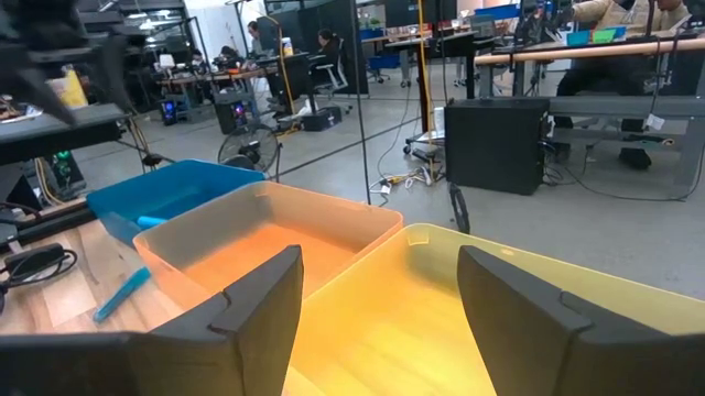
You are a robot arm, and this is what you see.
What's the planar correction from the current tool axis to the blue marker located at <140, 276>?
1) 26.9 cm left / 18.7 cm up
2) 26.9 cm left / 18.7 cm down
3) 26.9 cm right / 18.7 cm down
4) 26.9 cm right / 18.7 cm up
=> 2) 26.9 cm left / 18.7 cm down
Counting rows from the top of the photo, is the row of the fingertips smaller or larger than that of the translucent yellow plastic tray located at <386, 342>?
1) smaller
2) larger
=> 1) smaller
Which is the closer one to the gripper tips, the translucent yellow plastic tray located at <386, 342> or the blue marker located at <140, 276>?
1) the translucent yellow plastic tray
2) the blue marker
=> 1) the translucent yellow plastic tray
